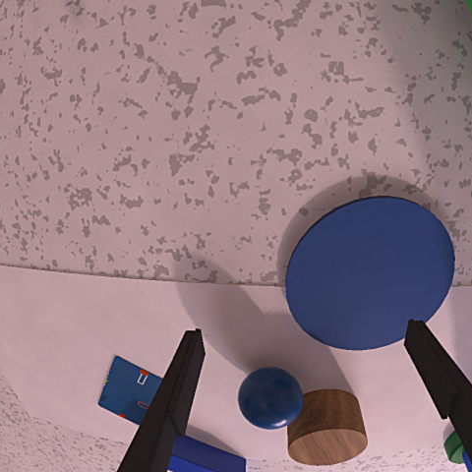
In gripper-forward terms, how far away is the cylinder from the tips?
around 34 millimetres
to reach the block the gripper should move how much each direction in its frame
80 millimetres to the left, 190 millimetres down, 60 millimetres forward
Relative distance to fingertips: is the card or the coaster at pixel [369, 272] closer?
the coaster
Relative to the gripper's current aim, how far over and up or down is the ball?
15 millimetres to the left, 71 millimetres down
How far does the hand have to reach forward to get level with the ball?
around 34 millimetres
Compute the x-y correction (end-effector frame, no approach) needed to point the gripper at the cylinder.
21 millimetres to the right, 106 millimetres down
What two moves in the plane perpendicular to the gripper's axis would put the TCP in line with the spot at pixel [390, 123]?
46 millimetres to the right, 81 millimetres up
Before grasping the spot at pixel [70, 264], should you move the gripper right?
no
